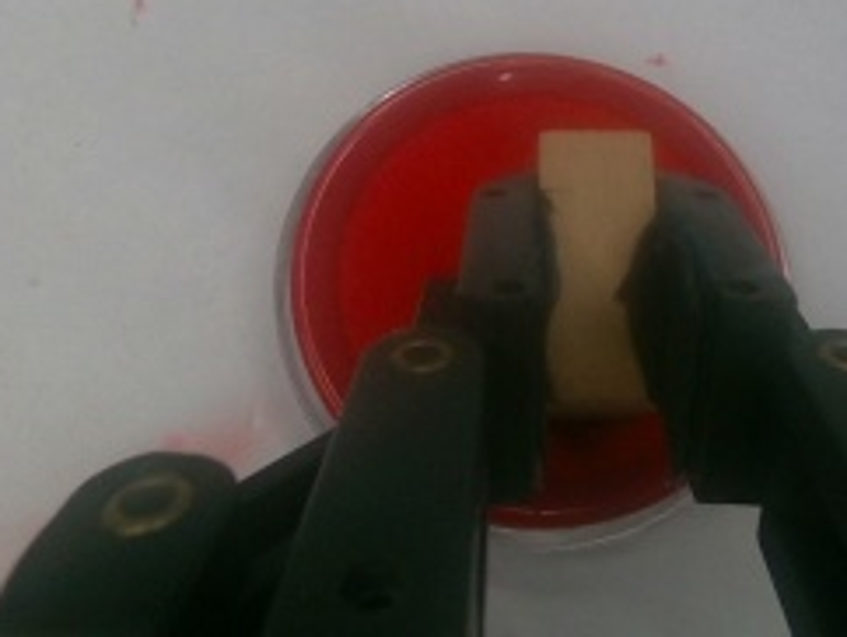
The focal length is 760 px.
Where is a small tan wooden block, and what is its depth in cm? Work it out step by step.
Pixel: (596, 166)
Opposite edges: (596, 131), (596, 414)
Span in pixels = 414 − 131 = 283 px
Physical span ≈ 3.6 cm
Depth = focal length × physical span / span in pixels = 760 × 3.6 / 283 = 9.7 cm
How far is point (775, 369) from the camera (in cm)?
7.6
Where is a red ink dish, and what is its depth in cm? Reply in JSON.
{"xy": [442, 138], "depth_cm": 12.5}
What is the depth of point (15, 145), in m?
0.132
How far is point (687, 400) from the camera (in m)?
0.081
